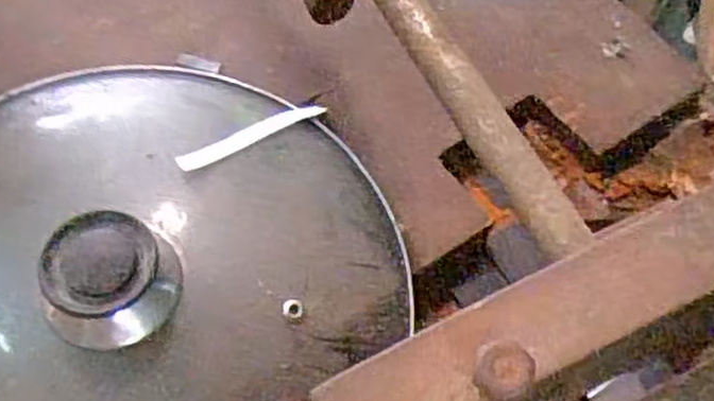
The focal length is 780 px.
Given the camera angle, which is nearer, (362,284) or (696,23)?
(362,284)

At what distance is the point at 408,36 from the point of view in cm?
27.2

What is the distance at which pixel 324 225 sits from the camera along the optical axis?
0.352 meters

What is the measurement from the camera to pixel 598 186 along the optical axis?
16.16 inches

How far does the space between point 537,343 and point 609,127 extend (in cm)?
26.2

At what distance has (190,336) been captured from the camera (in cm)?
31.3

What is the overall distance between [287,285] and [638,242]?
17.5 centimetres

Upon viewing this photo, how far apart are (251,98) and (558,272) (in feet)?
0.806

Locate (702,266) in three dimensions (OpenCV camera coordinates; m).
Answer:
(0.082, 0.016, 0.185)

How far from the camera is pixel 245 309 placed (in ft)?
1.060

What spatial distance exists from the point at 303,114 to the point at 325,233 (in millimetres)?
72

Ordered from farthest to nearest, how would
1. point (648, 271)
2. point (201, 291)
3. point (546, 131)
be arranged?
point (546, 131)
point (201, 291)
point (648, 271)

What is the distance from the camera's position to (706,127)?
1.417 feet

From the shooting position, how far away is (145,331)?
309 mm

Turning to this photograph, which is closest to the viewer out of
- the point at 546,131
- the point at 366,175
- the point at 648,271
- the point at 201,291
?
the point at 648,271

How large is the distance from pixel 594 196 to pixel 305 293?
17.2 centimetres

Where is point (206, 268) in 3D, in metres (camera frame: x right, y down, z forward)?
(-0.064, 0.029, 0.328)

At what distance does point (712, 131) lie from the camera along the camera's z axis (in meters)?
0.433

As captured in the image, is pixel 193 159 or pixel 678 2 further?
pixel 678 2

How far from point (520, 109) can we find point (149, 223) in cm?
20.4

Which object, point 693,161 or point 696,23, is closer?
point 693,161

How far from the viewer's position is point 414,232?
0.369m

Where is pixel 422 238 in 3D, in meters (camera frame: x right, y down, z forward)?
(0.031, 0.018, 0.367)
